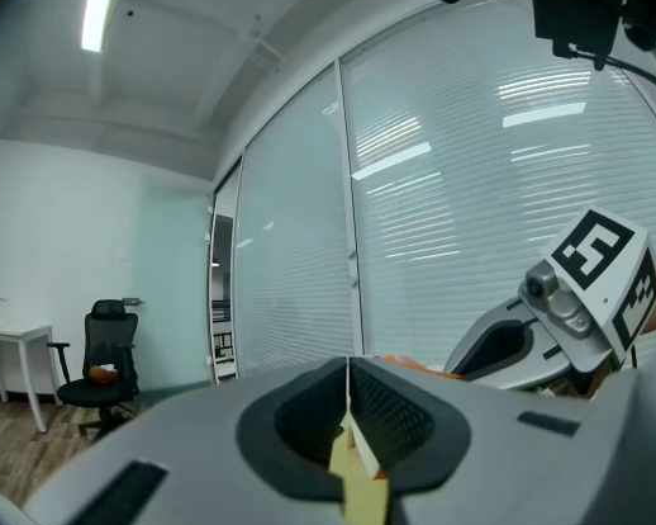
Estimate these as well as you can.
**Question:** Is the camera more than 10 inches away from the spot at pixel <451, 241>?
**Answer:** Yes

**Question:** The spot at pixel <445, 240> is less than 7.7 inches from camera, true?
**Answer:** No

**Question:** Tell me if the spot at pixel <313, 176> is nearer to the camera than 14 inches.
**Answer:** No

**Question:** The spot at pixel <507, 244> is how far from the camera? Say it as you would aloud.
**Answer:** Thirteen inches

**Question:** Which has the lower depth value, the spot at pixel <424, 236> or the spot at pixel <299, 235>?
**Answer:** The spot at pixel <424, 236>

